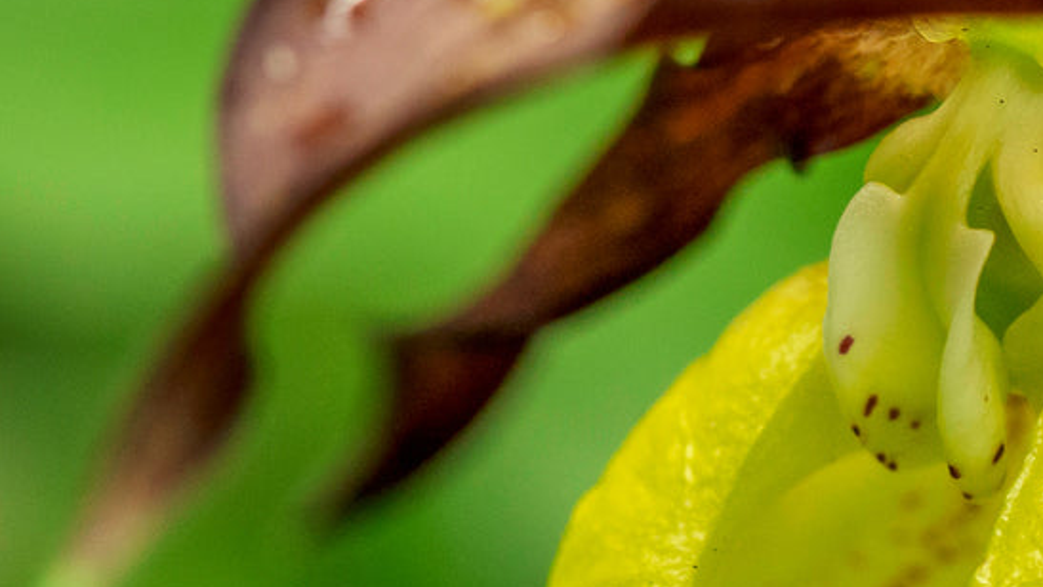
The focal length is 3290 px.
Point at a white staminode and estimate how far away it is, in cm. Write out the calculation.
Location: (946, 258)
Endpoints: (883, 458), (1038, 69)
Size in pixels = sqrt((1038 - 883)^2 + (458 - 69)^2) = 419 px
Actual size ≈ 1.4 cm
Distance from the camera = focal length * actual size / size in pixels = 3290 * 1.4 / 419 = 11.0 cm
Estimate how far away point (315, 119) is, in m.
0.082
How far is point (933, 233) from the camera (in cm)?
10.8
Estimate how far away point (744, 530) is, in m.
0.109
